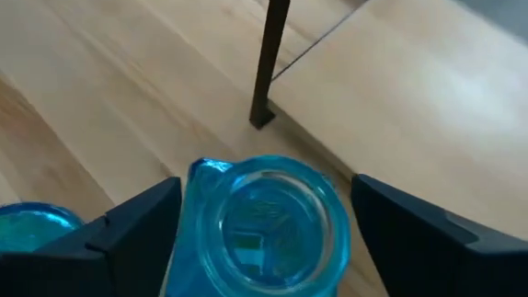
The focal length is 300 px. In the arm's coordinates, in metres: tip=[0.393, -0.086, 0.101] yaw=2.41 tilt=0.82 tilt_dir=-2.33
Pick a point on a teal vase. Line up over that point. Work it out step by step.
Teal vase: pixel (263, 224)
Going straight down, the gripper lands at: (268, 188)
Gap right in the image: about -0.003 m
Gap up in the image: about -0.015 m
Image right, in the arm's axes = (cos(yaw), sin(yaw)) = (cos(2.41), sin(2.41)) = (-0.744, 0.668)
Image up, in the arm's axes = (-sin(yaw), cos(yaw)) = (-0.668, -0.744)
Move = gap right * image right + gap up * image up = -0.003 * (-0.744, 0.668) + (-0.015) * (-0.668, -0.744) = (0.012, 0.009) m
Target = tip + move = (0.393, -0.086) + (0.012, 0.009) = (0.405, -0.077) m
Length of the move = sqrt(0.012^2 + 0.009^2) = 0.015 m
Lined up to begin with (within 0.02 m)? 0.015 < 0.02, so yes
